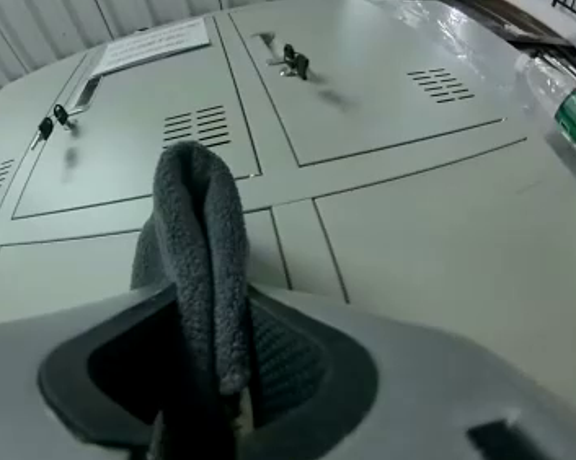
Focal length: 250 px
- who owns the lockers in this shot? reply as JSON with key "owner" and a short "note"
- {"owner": null, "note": "can't tell who owns them from the photo"}
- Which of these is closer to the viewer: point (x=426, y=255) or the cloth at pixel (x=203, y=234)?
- The cloth at pixel (x=203, y=234)
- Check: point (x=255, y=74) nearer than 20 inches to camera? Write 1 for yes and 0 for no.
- 1
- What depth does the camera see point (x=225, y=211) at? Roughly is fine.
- 4 inches
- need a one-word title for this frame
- Lockers
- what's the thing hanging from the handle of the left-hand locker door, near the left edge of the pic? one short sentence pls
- It's a pair of keys with black heads.
